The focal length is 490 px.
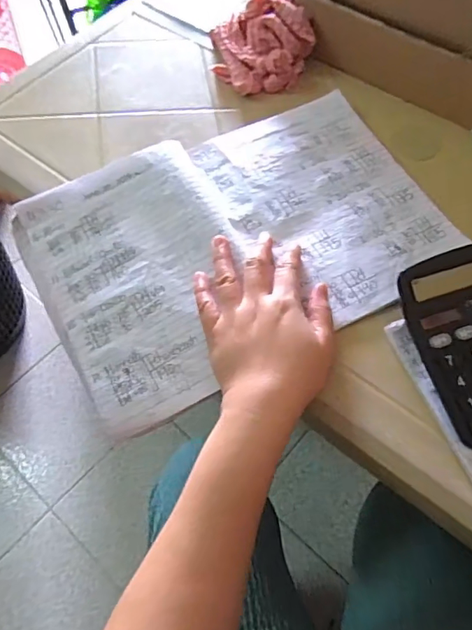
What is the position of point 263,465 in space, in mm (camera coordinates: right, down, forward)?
(19, 106, 341)

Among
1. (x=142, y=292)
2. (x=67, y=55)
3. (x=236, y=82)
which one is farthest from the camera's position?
(x=67, y=55)

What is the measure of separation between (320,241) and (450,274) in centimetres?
12.0

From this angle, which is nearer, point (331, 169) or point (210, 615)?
point (210, 615)

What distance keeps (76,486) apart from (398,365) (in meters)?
0.856

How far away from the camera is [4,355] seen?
1212 millimetres

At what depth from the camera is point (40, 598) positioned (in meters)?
0.936

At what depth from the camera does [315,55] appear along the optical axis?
1.868ft

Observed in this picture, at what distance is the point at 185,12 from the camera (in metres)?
0.650

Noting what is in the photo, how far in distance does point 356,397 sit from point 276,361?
0.074 metres

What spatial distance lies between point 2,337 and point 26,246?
31.04 inches

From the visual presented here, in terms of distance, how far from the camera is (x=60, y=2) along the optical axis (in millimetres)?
1439

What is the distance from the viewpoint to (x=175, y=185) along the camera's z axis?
1.535ft

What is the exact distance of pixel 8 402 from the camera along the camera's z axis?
1149mm

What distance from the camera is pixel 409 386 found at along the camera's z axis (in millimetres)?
376

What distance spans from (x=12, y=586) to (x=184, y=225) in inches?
34.38

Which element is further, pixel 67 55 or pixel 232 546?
pixel 67 55

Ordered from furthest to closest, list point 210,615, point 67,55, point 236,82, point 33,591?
1. point 33,591
2. point 67,55
3. point 236,82
4. point 210,615

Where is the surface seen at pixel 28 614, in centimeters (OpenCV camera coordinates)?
(-39.4, 56.9, 92.6)

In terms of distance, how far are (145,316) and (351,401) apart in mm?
189

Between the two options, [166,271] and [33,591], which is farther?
[33,591]

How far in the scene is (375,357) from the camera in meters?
0.391

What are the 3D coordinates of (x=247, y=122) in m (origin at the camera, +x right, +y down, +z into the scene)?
(0.013, -0.211, 0.544)
